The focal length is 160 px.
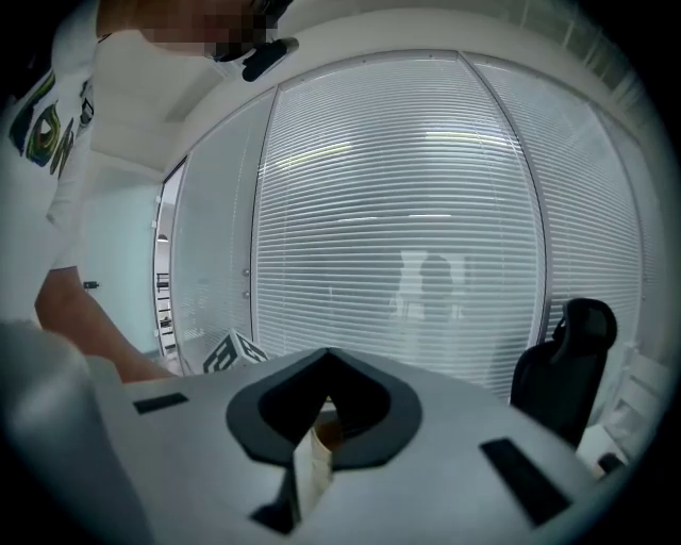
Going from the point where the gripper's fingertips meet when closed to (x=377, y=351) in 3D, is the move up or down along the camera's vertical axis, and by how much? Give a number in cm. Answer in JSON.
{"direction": "down", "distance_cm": 21.6}

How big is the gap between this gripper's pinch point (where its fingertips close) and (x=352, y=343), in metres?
0.457

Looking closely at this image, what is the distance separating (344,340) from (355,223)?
398mm

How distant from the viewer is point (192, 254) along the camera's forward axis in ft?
2.751

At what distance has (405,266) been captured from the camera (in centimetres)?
46.5

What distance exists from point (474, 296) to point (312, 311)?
53.4cm

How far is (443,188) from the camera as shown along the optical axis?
1.382ft

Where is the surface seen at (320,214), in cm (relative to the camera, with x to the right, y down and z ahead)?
(-6.5, -20.1, 55.6)

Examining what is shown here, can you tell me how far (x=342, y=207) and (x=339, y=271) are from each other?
0.733 feet

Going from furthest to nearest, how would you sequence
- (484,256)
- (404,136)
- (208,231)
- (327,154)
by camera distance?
(208,231)
(327,154)
(404,136)
(484,256)

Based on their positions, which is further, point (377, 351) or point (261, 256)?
point (261, 256)

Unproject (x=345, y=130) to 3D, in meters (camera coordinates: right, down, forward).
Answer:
(0.026, -0.564, 0.525)

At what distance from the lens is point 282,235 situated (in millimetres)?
610

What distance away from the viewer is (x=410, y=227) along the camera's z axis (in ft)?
1.507

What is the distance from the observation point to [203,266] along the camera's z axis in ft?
2.657

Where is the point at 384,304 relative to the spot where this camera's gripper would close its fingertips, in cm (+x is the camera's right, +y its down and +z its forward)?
(15.0, 5.4, 37.9)

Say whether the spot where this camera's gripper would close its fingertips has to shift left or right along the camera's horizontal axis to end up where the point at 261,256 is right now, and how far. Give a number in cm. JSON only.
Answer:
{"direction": "left", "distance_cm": 32.4}

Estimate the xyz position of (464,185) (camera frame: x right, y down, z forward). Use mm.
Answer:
(397, -269, 397)

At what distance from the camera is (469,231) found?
0.399 meters

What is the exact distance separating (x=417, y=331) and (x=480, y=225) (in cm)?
38.3

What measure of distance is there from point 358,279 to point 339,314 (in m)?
0.135

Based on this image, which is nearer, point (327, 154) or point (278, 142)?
point (327, 154)

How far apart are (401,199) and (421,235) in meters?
0.132

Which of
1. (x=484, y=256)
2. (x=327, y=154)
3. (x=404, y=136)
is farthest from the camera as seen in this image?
(x=327, y=154)

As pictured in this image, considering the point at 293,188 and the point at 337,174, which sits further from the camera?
the point at 293,188

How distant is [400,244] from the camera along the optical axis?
47.0cm

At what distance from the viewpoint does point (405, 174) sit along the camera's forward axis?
45.8 centimetres
